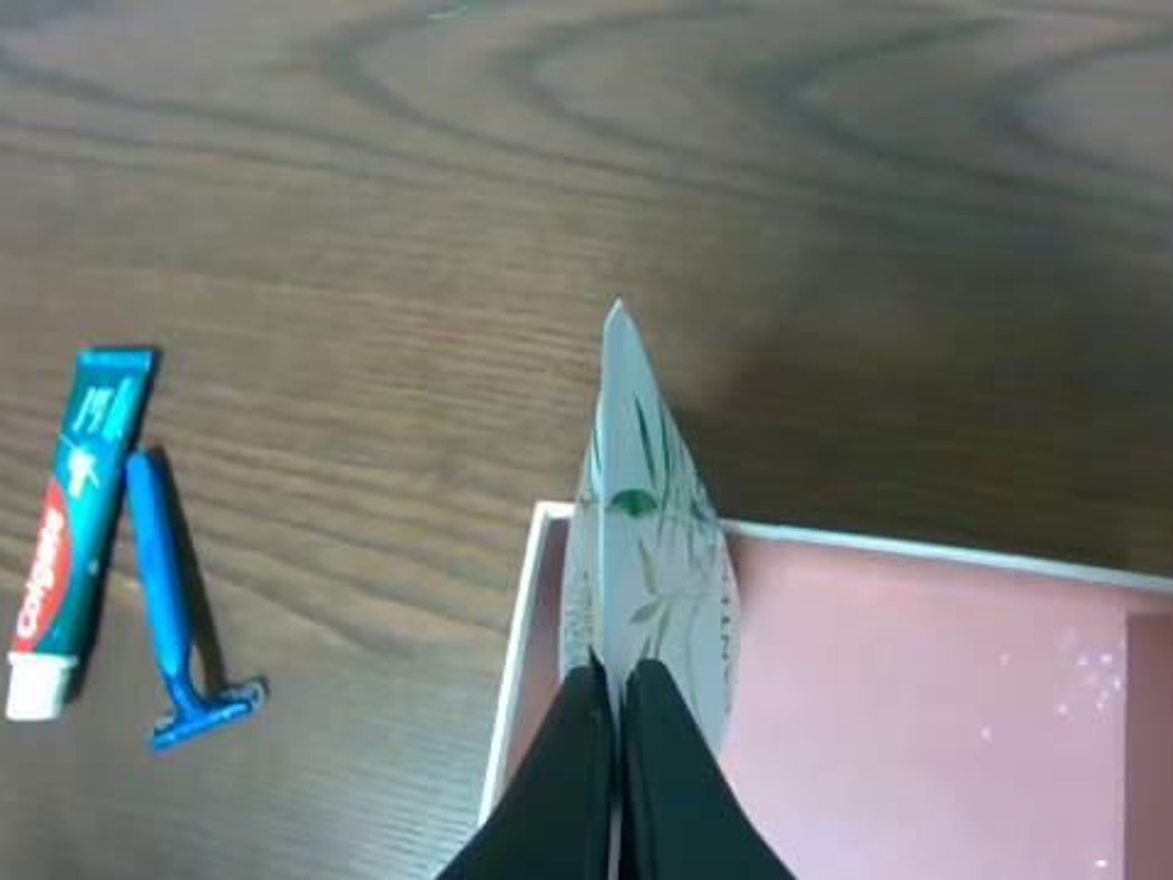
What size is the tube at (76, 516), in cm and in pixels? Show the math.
True span ≈ 14.6 cm
Endpoints: (26, 718), (119, 349)
Span in pixels = √((119 - 26)² + (718 - 349)²) = 381 px
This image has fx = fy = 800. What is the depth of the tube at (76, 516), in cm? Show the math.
Distance from the camera = focal length · true span / span in pixels = 800 · 14.6 / 381 = 30.7 cm
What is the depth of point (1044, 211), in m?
0.303
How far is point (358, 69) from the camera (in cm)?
35.4
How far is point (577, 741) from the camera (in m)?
0.073
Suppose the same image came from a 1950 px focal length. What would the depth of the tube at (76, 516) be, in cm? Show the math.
Distance from the camera = focal length · true span / span in pixels = 1950 · 14.6 / 381 = 74.7 cm
